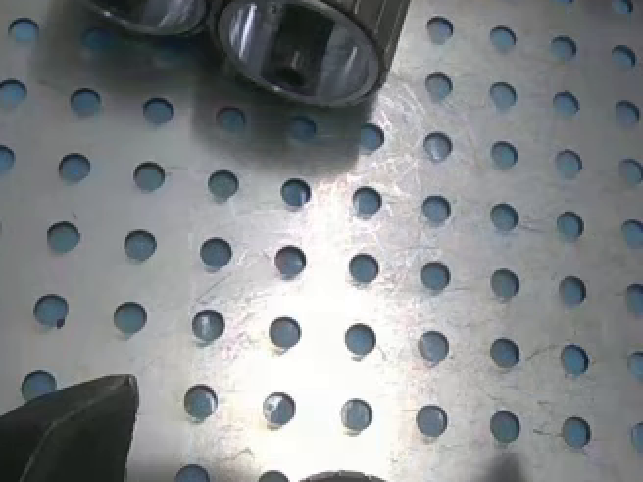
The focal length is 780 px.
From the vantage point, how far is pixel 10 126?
0.15m

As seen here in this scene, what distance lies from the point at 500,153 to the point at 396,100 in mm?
25

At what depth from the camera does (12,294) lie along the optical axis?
5.40 inches

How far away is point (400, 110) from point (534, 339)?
0.183 feet

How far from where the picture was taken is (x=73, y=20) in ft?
0.53

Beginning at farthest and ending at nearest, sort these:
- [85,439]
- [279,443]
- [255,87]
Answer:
[255,87]
[279,443]
[85,439]

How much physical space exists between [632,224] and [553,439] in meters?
0.05

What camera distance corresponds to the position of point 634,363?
0.504 feet

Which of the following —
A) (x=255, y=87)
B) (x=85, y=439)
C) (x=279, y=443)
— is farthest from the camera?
(x=255, y=87)

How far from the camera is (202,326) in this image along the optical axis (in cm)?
14.3

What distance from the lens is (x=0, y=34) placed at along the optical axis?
6.18 inches

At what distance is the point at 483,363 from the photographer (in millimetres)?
149

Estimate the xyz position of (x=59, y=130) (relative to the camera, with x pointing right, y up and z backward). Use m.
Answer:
(-0.051, 0.021, -0.152)

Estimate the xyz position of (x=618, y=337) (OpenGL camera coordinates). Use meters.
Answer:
(0.060, -0.020, -0.155)

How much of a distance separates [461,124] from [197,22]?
58 millimetres

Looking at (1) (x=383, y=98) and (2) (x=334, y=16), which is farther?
(1) (x=383, y=98)

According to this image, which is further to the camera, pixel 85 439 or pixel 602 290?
pixel 602 290

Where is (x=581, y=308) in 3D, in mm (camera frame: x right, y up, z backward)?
(53, -14, -156)

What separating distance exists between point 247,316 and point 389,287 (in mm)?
29

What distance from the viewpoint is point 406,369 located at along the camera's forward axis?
146 mm

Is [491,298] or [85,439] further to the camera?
[491,298]

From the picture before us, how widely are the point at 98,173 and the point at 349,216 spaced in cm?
4.9

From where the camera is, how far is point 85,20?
6.40 inches
